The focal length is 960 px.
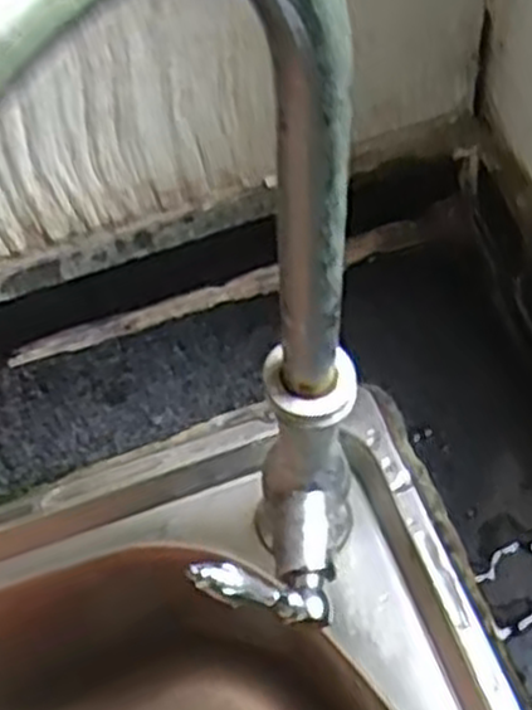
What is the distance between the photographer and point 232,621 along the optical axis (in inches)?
20.87

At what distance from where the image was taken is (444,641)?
38.0 cm

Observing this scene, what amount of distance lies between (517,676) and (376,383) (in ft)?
0.494

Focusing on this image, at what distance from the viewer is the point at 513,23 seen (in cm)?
41.4

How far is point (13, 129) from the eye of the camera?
0.400 m

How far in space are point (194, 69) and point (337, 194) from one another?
0.180 metres

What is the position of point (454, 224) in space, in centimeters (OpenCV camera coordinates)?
(9.6, -6.5, 49.1)

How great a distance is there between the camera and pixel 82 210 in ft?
1.453

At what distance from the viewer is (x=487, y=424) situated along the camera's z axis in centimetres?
44.0

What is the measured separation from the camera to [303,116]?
0.227 m

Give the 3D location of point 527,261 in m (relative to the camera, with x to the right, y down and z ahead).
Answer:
(0.121, -0.043, 0.444)

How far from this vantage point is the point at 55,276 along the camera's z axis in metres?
0.453

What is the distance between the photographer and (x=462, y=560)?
40.1 cm

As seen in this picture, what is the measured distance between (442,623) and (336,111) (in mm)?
235

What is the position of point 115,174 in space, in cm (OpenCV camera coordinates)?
(-6.1, -7.3, 43.4)

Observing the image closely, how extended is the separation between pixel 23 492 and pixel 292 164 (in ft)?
0.835
